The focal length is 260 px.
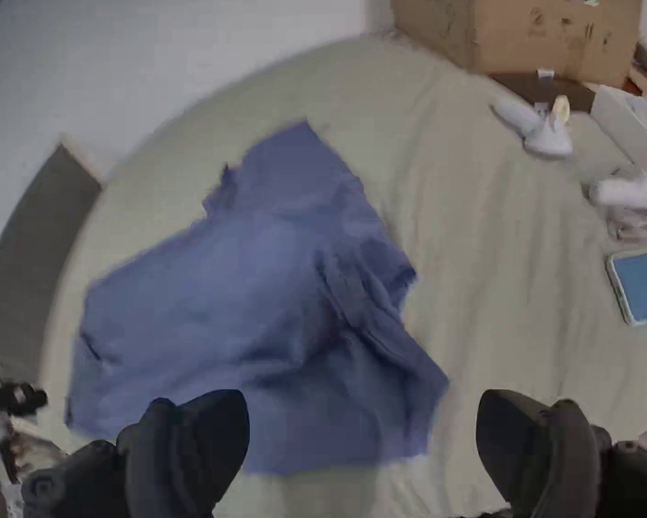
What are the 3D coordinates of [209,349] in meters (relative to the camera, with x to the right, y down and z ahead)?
(-0.127, 0.096, 0.260)

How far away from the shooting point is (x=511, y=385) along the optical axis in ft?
0.468

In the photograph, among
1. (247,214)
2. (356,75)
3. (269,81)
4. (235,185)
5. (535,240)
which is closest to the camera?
(535,240)

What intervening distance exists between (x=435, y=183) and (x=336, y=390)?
0.232 meters

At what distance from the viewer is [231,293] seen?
284 mm

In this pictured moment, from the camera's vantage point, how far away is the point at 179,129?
78.6cm

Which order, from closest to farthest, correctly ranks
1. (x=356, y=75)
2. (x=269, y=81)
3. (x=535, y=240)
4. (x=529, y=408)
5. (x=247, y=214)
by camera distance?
1. (x=529, y=408)
2. (x=535, y=240)
3. (x=247, y=214)
4. (x=356, y=75)
5. (x=269, y=81)

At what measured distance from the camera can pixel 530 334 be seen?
0.155m

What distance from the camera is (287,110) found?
486mm

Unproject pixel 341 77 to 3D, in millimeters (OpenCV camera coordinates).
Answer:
(27, -418, 509)

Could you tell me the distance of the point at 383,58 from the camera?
0.524 m

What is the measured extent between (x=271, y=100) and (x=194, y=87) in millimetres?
591

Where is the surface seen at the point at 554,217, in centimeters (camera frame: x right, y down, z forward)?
(23.1, -4.8, 19.2)

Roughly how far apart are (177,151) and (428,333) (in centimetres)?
75.8

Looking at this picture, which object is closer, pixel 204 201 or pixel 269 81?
pixel 204 201

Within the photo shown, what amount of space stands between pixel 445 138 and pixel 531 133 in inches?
4.75

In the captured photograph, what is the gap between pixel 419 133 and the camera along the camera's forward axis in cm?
31.4

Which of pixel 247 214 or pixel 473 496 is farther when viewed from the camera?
pixel 247 214

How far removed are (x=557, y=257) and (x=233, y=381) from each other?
33.2 cm

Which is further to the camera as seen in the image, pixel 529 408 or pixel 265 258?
pixel 265 258

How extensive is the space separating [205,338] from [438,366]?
0.796ft

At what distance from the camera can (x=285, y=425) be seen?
0.192 m

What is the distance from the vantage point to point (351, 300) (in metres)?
0.225
